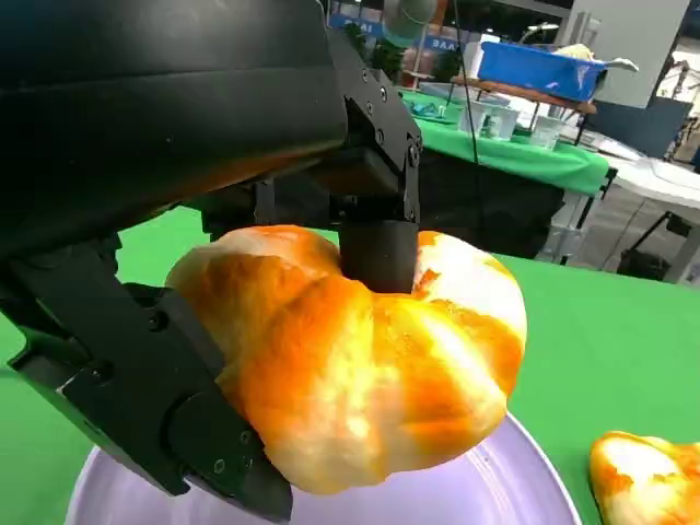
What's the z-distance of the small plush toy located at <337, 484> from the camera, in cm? no small plush toy in view
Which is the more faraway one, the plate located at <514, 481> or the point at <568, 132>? the point at <568, 132>
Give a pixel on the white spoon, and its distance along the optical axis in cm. not in frame
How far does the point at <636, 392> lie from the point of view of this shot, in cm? 30 cm
